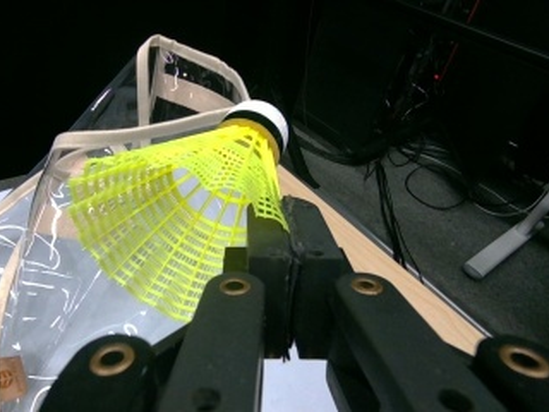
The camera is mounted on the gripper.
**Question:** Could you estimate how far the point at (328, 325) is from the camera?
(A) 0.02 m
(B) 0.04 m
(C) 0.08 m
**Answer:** C

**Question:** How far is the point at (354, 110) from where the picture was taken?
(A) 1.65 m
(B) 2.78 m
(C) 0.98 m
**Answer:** A

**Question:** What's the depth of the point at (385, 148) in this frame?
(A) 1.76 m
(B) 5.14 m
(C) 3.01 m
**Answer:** A

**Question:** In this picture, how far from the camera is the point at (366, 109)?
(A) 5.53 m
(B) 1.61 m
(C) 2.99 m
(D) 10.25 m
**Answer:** B

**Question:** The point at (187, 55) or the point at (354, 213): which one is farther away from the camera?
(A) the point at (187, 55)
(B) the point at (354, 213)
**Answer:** B

